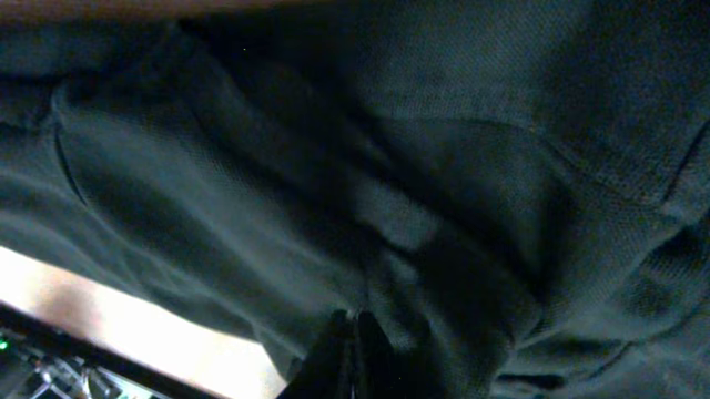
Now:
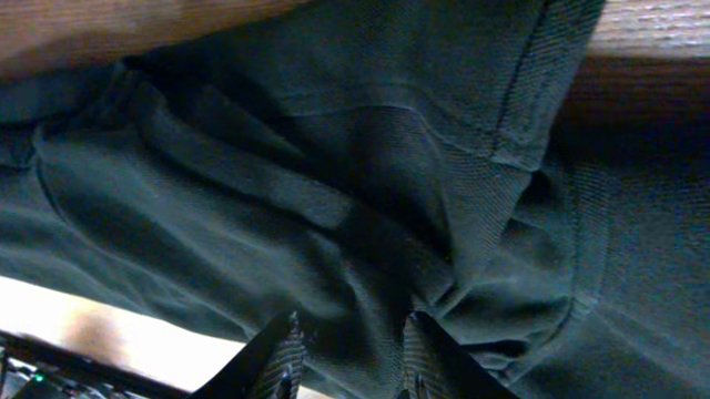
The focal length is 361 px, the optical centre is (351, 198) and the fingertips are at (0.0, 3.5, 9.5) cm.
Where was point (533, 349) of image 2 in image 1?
[569, 384]
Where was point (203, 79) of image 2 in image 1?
[267, 54]
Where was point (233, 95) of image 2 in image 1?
[315, 82]
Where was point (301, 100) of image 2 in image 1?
[394, 98]
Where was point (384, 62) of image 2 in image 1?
[510, 70]
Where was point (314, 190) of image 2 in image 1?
[398, 202]
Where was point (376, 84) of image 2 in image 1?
[493, 95]
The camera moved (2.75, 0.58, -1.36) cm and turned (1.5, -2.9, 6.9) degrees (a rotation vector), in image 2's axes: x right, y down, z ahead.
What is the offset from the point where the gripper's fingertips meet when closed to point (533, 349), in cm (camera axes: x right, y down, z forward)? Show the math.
Same point in image 1: (569, 384)
Lens distortion: small
Corrected for the turn = (569, 384) rotated by (-1.5, 2.9, -6.9) degrees = (621, 373)
Disparity in x = 621 - 533 = 88 px
Pixels from centre = 621 - 351 = 270 px
Depth = (focal length * move right - pixels from centre * move ahead) / disparity = (361 * 2.75 - 270 * (-1.36)) / 88 = (992.75 - (-367.2)) / 88 = 1359.95 / 88 = 15.5 cm
Right of the camera = (x - centre x) * depth / focal length = (533 - 351) * 15.5 / 361 = 7.8 cm
Down from the camera = (y - centre y) * depth / focal length = (349 - 198) * 15.5 / 361 = 6.5 cm
From the fingertips = (right, down, depth) - fingertips = (7.8, 6.5, 15.5) - (0.0, 3.5, 9.5) = (7.8, 3.0, 6.0) cm
Between the fingers? no
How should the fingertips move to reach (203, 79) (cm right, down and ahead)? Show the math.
Same point in image 1: (267, 54)
Lens distortion: small
Corrected for the turn = (267, 54) rotated by (-1.5, 2.9, -6.9) degrees = (271, 76)
Disparity in x = 271 - 203 = 68 px
Pixels from centre = 271 - 351 = -80 px
Depth = (focal length * move right - pixels from centre * move ahead) / disparity = (361 * 2.75 - (-80) * (-1.36)) / 68 = (992.75 - 108.8) / 68 = 883.95 / 68 = 13.0 cm
Right of the camera = (x - centre x) * depth / focal length = (203 - 351) * 13.0 / 361 = -5.3 cm
Down from the camera = (y - centre y) * depth / focal length = (79 - 198) * 13.0 / 361 = -4.3 cm
From the fingertips = (right, down, depth) - fingertips = (-5.3, -4.3, 13.0) - (0.0, 3.5, 9.5) = (-5.3, -7.8, 3.5) cm
Between the fingers? no
